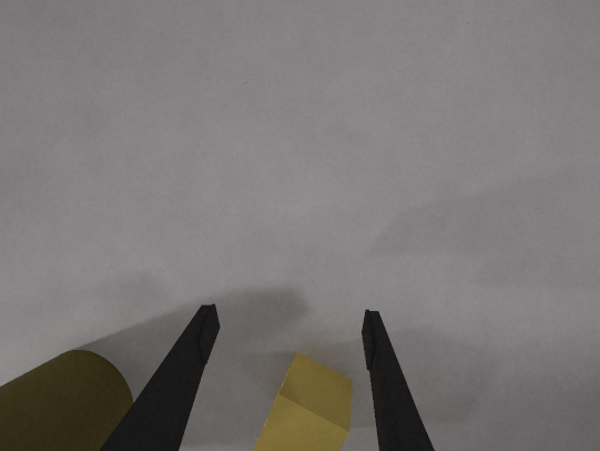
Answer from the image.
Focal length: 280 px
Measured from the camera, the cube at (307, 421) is 14cm away.
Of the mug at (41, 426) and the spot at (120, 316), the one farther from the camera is the spot at (120, 316).
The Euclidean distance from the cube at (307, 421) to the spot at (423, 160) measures 15cm.
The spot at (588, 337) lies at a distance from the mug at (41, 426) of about 31cm.
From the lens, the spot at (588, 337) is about 14cm away.
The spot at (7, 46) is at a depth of 21cm.
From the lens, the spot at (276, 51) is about 17cm away.
